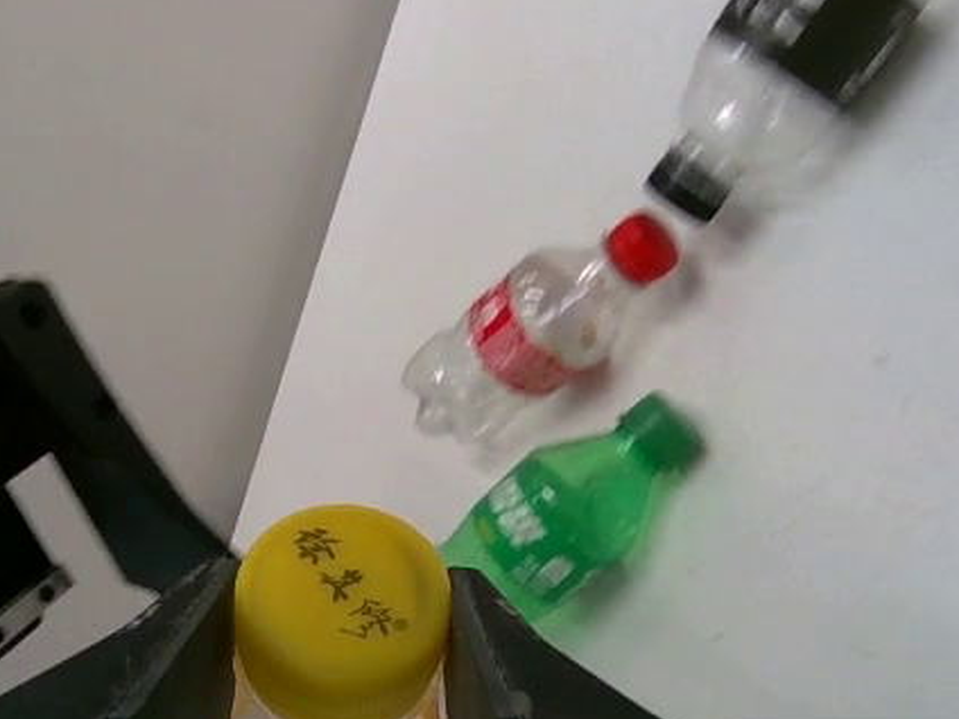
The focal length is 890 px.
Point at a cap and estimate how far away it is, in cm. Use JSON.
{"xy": [342, 591], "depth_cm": 13.5}
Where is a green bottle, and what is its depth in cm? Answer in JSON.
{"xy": [573, 507], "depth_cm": 37.9}
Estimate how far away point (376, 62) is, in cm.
77.0
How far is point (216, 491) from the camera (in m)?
0.855
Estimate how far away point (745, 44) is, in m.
0.325
